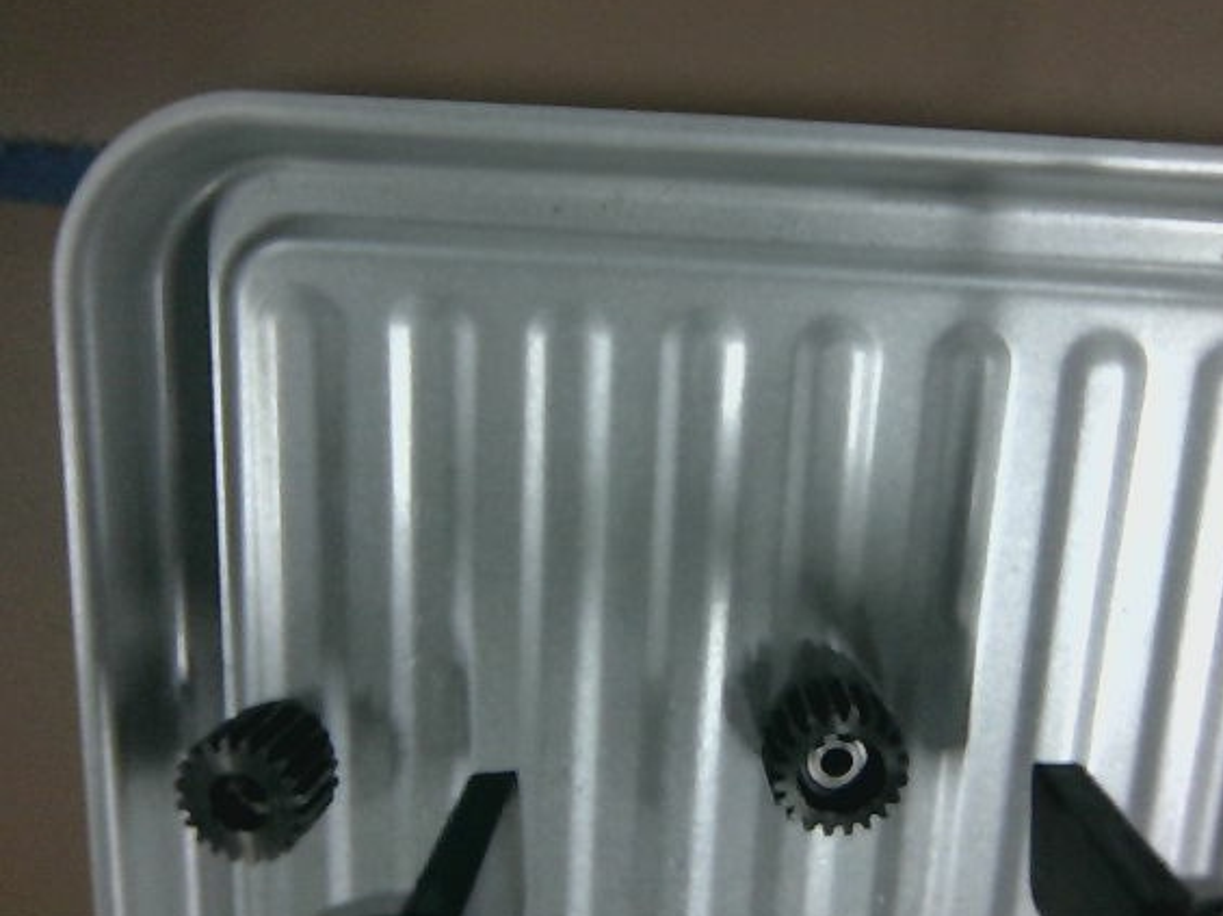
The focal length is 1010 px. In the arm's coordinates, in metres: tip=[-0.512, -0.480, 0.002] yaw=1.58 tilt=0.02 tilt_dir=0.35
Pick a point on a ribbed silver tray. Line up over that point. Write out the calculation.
Ribbed silver tray: pixel (492, 425)
Spot straight below the gripper: (769, 795)
Error right in the image ≈ -0.041 m
Error up in the image ≈ 0.061 m
Image right, in the arm's axes = (cos(yaw), sin(yaw)) = (cos(1.58), sin(1.58)) = (-0.009, 1.000)
Image up, in the arm's axes = (-sin(yaw), cos(yaw)) = (-1.000, -0.009)
Move = error right × image right + error up × image up = -0.041 × (-0.009, 1.000) + 0.061 × (-1.000, -0.009) = (-0.061, -0.042) m
New position = tip + move = (-0.512, -0.480) + (-0.061, -0.042) = (-0.573, -0.522) m
Distance to move = √((-0.061)² + (-0.042)²) = 0.074 m
Already lined up (within 0.02 m)? 0.074 ≥ 0.02, so no
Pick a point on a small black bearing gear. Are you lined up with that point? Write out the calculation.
Small black bearing gear: pixel (256, 778)
Spot straight below the gripper: (769, 795)
Error right in the image ≈ -0.076 m
Error up in the image ≈ 0.012 m
Image right, in the arm's axes = (cos(yaw), sin(yaw)) = (cos(1.58), sin(1.58)) = (-0.009, 1.000)
Image up, in the arm's axes = (-sin(yaw), cos(yaw)) = (-1.000, -0.009)
Move = error right × image right + error up × image up = -0.076 × (-0.009, 1.000) + 0.012 × (-1.000, -0.009) = (-0.011, -0.076) m
New position = tip + move = (-0.512, -0.480) + (-0.011, -0.076) = (-0.523, -0.556) m
Distance to move = √((-0.011)² + (-0.076)²) = 0.077 m
Lined up (within 0.02 m)? 0.077 ≥ 0.02, so no
